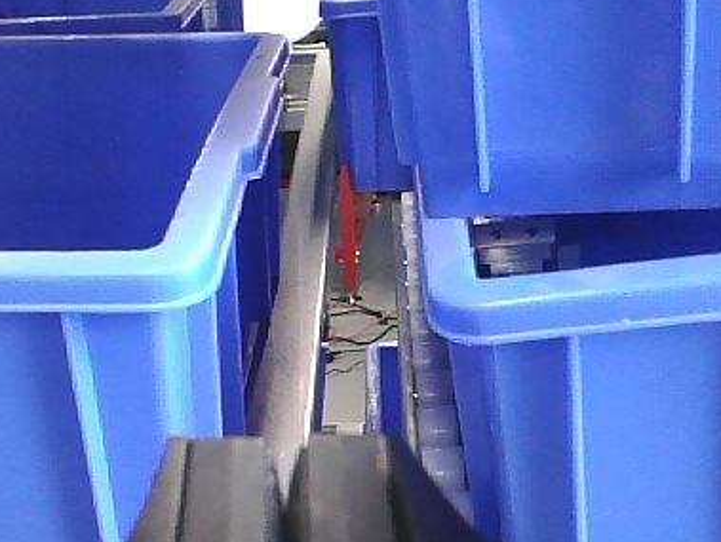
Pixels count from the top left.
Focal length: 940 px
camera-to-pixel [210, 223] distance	30.9 centimeters
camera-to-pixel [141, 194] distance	60.6 centimeters
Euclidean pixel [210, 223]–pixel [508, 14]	12.0 centimeters
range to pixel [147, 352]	30.3 centimeters
